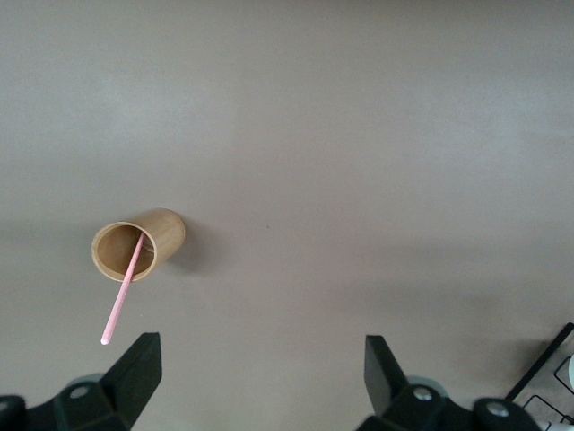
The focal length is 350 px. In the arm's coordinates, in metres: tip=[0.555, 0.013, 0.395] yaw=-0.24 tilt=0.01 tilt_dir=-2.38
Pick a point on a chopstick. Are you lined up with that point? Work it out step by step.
Chopstick: at (124, 292)
Spot straight below the gripper: (281, 223)
Gap right in the picture ≈ -0.189 m
Gap up in the picture ≈ -0.062 m
Picture right, in the arm's axes = (cos(yaw), sin(yaw)) = (cos(-0.24), sin(-0.24)) = (0.971, -0.238)
Picture up, in the arm's axes = (-sin(yaw), cos(yaw)) = (0.238, 0.971)
Move = gap right · picture right + gap up · picture up = -0.189 · (0.971, -0.238) + (-0.062) · (0.238, 0.971) = (-0.198, -0.015) m
Goal = tip + move = (0.555, 0.013) + (-0.198, -0.015) = (0.357, -0.002) m
Distance to move = √((-0.198)² + (-0.015)²) = 0.199 m
Lined up (within 0.02 m)? 0.199 ≥ 0.02, so no
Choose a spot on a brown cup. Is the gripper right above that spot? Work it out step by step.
Brown cup: at (131, 244)
Spot straight below the gripper: (281, 223)
Gap right in the picture ≈ -0.225 m
Gap up in the picture ≈ -0.025 m
Picture right, in the arm's axes = (cos(yaw), sin(yaw)) = (cos(-0.24), sin(-0.24)) = (0.971, -0.238)
Picture up, in the arm's axes = (-sin(yaw), cos(yaw)) = (0.238, 0.971)
Move = gap right · picture right + gap up · picture up = -0.225 · (0.971, -0.238) + (-0.025) · (0.238, 0.971) = (-0.224, 0.029) m
Goal = tip + move = (0.555, 0.013) + (-0.224, 0.029) = (0.331, 0.042) m
Distance to move = √((-0.224)² + 0.029²) = 0.226 m
Lined up (within 0.02 m)? 0.226 ≥ 0.02, so no
